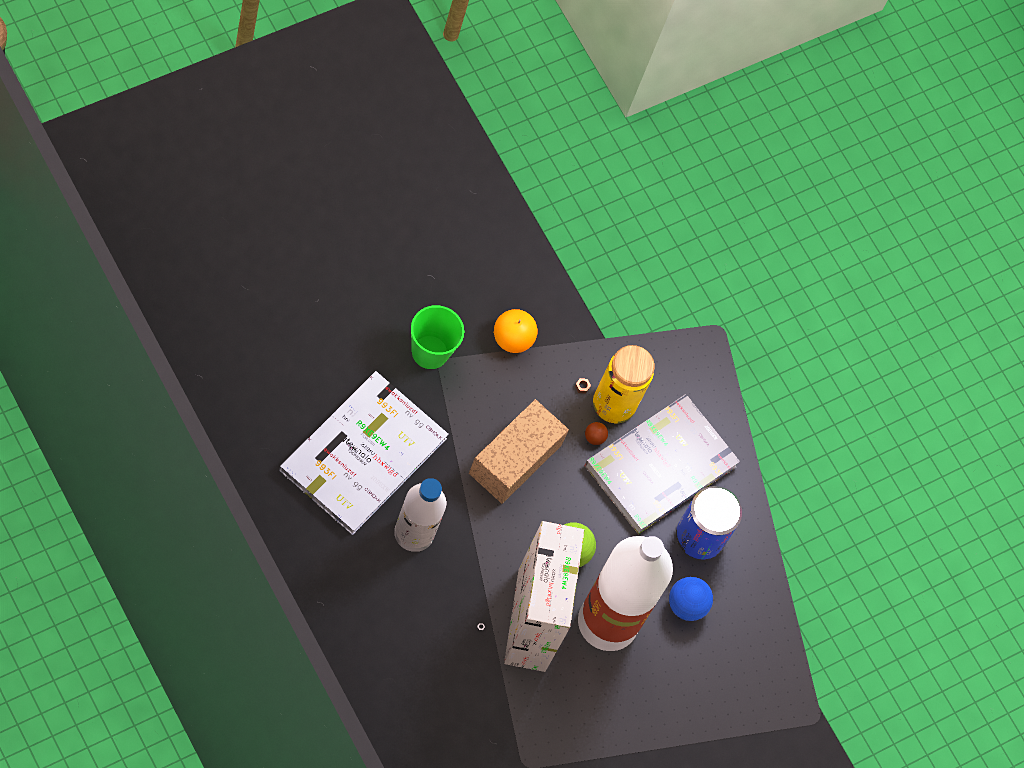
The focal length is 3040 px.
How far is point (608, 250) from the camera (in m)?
5.291
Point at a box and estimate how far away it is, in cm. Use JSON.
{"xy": [544, 596], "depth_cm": 411.0}
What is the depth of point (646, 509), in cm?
437.5
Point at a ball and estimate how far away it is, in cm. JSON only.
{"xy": [596, 433], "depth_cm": 440.0}
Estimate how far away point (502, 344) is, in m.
4.429
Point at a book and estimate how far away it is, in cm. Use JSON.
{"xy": [363, 452], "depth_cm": 434.5}
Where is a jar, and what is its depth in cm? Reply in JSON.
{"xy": [624, 384], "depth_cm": 432.0}
